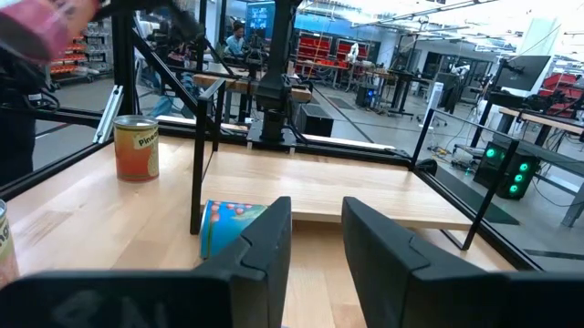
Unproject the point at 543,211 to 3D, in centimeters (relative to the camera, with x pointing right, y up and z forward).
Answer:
(233.9, -43.5, 275.9)

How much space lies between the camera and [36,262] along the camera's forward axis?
12.06 inches

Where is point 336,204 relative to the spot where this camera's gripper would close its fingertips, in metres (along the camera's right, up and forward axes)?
(0.052, -0.038, 0.326)

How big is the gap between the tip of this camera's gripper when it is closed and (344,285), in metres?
0.27

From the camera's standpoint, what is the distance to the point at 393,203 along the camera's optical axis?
0.47 m

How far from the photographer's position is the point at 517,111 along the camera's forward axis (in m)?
2.84

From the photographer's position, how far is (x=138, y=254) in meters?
0.34

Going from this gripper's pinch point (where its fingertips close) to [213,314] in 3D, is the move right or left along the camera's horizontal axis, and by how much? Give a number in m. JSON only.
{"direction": "left", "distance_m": 0.020}

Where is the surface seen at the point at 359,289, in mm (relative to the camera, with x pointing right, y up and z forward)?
(19, -37, 88)

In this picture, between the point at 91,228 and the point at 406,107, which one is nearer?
the point at 91,228

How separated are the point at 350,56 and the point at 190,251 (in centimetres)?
418.6

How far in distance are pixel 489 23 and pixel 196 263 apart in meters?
4.60

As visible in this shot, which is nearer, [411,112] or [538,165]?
[538,165]

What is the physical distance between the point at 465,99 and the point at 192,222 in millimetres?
4360

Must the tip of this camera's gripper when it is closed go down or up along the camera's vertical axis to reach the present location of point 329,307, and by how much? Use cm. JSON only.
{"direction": "down", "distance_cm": 13.0}

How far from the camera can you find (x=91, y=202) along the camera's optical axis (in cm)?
42.0

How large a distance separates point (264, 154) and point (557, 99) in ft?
11.42

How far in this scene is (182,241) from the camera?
37.2 cm

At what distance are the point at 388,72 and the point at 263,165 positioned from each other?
4043 mm

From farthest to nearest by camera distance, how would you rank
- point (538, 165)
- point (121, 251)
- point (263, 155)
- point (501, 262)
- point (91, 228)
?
point (538, 165), point (263, 155), point (501, 262), point (91, 228), point (121, 251)

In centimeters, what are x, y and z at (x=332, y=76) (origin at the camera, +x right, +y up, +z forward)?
(55.3, 125.1, 421.1)

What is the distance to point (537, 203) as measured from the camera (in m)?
2.93

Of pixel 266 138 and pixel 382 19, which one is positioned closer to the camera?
pixel 266 138

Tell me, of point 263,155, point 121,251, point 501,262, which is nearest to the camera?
point 121,251

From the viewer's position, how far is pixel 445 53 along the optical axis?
156.00 inches

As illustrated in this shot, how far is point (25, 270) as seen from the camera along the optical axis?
0.969 ft

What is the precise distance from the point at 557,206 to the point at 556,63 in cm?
153.8
